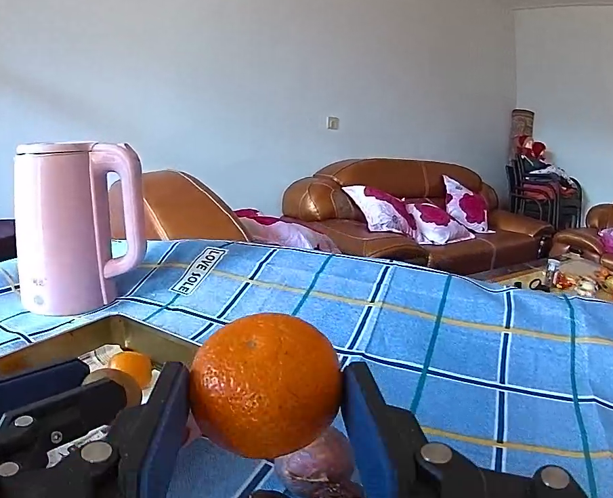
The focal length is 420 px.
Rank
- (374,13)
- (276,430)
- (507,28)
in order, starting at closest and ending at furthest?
(276,430), (374,13), (507,28)

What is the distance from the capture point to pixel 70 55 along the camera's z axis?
6.163ft

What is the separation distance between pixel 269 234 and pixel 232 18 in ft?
5.339

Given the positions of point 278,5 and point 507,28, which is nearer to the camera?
point 278,5

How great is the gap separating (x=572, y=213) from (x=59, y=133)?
418.7 centimetres

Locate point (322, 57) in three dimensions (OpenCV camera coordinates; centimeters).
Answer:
(13.9, -134.9, 271.8)

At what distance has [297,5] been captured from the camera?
2526 millimetres

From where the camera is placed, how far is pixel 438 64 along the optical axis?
329.7cm

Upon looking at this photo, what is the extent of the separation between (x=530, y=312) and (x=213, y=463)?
1.168ft

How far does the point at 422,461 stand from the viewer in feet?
0.245

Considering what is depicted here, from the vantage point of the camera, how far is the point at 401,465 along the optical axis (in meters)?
0.075

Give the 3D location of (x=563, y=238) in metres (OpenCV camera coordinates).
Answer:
(2.081, -0.104, 2.890)

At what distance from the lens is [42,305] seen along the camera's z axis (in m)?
0.437

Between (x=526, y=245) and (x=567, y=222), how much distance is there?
978mm

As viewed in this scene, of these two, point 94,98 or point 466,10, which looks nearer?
point 94,98

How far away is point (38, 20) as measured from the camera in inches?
67.32

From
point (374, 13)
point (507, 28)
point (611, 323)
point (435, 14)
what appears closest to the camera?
point (611, 323)

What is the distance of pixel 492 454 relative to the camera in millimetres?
260

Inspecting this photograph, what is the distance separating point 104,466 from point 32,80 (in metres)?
2.458

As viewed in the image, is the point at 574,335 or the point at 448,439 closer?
the point at 448,439

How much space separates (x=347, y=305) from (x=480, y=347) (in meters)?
0.155

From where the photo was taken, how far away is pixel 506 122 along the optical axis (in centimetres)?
394.1

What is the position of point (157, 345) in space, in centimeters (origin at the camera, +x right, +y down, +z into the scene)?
(-13.3, 8.7, 35.1)
